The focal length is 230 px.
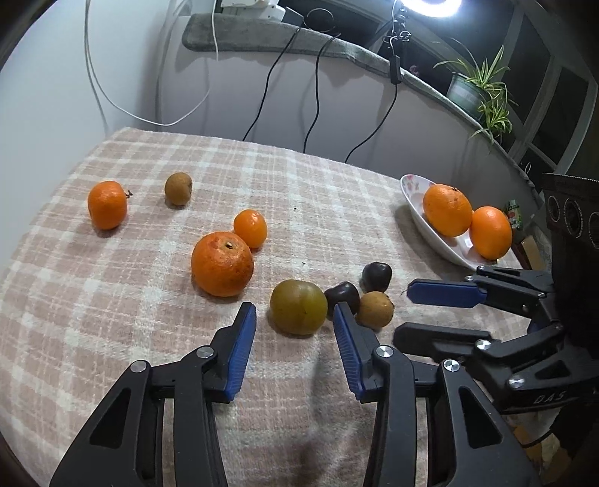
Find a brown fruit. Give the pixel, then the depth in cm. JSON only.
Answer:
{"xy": [179, 188], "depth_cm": 16.0}

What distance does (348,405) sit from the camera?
106 millimetres

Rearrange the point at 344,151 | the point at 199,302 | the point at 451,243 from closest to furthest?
the point at 199,302
the point at 451,243
the point at 344,151

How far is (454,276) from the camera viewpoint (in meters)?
0.22

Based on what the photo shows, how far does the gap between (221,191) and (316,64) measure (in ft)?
1.01

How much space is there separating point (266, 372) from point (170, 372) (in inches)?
2.23

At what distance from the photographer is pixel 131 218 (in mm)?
149

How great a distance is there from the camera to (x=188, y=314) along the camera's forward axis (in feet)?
0.39

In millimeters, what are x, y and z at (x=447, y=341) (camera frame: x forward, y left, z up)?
(89, -75, -45)

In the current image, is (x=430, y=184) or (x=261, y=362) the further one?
(x=430, y=184)

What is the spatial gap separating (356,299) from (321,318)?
30mm

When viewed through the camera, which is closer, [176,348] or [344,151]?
[176,348]

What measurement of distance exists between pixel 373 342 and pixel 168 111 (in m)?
0.51

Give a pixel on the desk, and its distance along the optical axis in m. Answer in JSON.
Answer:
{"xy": [112, 336], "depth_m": 0.090}

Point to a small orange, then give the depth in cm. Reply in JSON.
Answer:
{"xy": [250, 228], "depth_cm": 15.8}

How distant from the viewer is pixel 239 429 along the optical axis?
3.33 inches

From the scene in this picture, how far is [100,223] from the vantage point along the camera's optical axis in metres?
0.12

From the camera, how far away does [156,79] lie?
29.6cm

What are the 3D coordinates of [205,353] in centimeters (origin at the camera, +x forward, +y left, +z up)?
(7.6, 3.4, -3.9)

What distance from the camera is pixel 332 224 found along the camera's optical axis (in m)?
0.21

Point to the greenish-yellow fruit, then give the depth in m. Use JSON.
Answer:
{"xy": [298, 306], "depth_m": 0.117}
